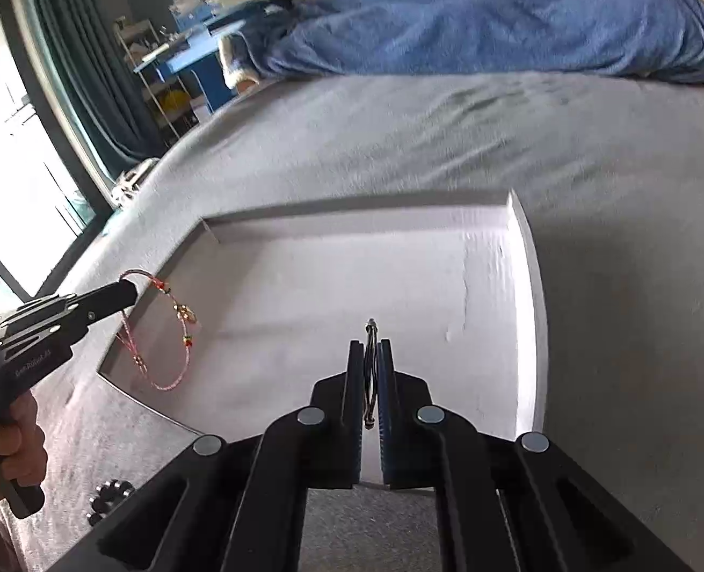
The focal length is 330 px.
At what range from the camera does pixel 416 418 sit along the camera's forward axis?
3.03 inches

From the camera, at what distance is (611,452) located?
109mm

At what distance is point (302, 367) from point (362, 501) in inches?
3.58

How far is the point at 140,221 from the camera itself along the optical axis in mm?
452

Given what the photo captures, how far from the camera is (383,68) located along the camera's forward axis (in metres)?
0.681

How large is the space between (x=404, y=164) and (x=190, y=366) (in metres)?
0.287

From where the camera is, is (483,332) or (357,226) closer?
(483,332)

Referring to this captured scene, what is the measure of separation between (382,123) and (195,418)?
16.74 inches

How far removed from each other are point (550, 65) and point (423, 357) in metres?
0.710

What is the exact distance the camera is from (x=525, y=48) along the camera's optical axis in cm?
50.3

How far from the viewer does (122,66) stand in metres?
1.279

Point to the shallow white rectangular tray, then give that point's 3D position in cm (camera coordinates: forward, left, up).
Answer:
(523, 263), at (17.2, -9.8, 1.2)

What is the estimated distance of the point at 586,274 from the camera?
183 millimetres

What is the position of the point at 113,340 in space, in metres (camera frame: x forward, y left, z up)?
(0.219, 0.198, -0.047)

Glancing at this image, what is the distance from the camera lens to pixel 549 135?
1.008ft

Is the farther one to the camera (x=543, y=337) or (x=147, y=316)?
(x=147, y=316)

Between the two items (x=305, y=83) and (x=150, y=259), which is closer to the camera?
(x=150, y=259)

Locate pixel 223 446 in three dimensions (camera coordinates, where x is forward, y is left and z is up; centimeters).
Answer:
(6.6, 3.0, -3.7)
